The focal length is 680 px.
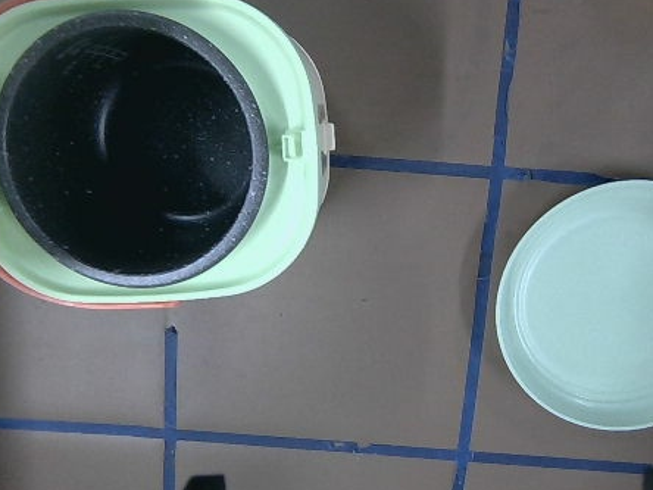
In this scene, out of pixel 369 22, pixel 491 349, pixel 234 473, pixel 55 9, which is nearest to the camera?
pixel 55 9

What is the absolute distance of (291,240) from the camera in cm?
37.1

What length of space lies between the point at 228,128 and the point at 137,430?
11.39 inches

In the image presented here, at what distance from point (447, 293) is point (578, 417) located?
0.14m

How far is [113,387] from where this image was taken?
58.5cm

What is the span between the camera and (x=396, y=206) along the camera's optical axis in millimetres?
528

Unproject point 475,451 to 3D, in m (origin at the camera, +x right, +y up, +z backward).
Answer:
(0.126, -0.174, -0.569)

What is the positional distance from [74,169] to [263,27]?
158 mm

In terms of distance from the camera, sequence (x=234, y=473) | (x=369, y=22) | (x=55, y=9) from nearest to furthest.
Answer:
1. (x=55, y=9)
2. (x=369, y=22)
3. (x=234, y=473)

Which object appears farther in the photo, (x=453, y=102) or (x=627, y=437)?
(x=627, y=437)

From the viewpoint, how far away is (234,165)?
45.5 cm

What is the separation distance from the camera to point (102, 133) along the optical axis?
0.45 m

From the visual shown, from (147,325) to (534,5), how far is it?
1.285 ft

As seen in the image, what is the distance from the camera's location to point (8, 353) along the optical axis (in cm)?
58.6

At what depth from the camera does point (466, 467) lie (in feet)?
1.88

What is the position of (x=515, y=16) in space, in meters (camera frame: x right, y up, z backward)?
(0.138, 0.167, -0.486)

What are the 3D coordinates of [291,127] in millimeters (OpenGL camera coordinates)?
(-18, 62, -362)

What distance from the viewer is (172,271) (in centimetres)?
37.1

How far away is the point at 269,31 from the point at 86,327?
33.2 centimetres

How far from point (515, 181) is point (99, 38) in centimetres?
30.8

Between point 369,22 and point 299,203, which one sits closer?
point 299,203

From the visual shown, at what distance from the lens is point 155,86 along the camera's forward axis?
1.478ft

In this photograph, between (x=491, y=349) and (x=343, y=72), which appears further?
(x=491, y=349)
